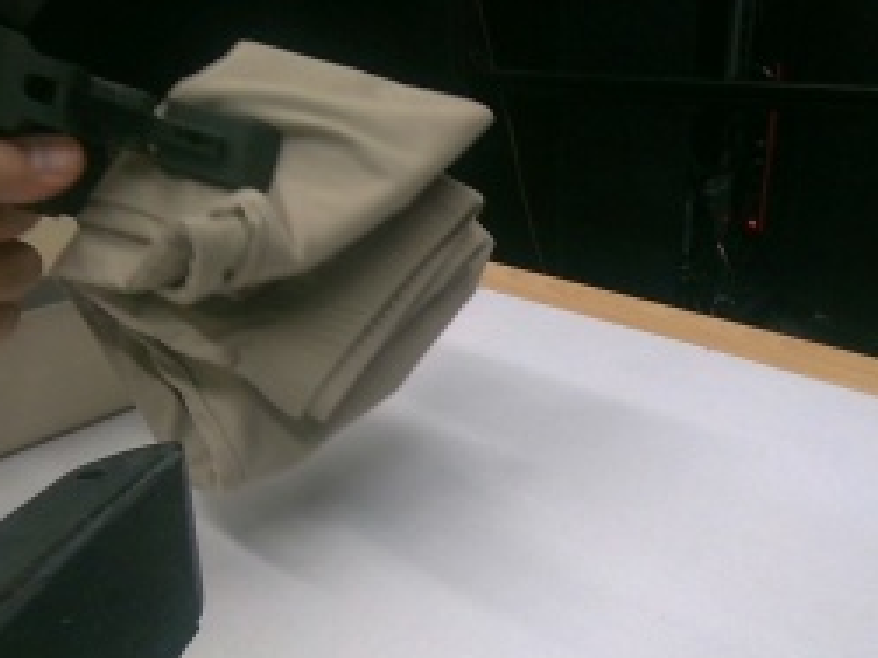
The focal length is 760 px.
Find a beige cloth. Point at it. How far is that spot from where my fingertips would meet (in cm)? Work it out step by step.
Where the fingertips would meet: pixel (544, 474), depth ≈ 11.2 cm
Beige cloth: pixel (267, 302), depth ≈ 27.7 cm
Ahead = object depth - fingertip depth = 27.7 - 11.2 = 16.5 cm
Right of the fingertips ≈ -8.8 cm
Down from the fingertips ≈ -5.1 cm
Distance = √(ahead² + right² + down²) = √(16.5² + (-8.8)² + (-5.1)²) = 19.4 cm
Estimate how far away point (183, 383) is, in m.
0.28
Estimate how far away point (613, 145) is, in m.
1.82
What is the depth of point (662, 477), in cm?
36.1
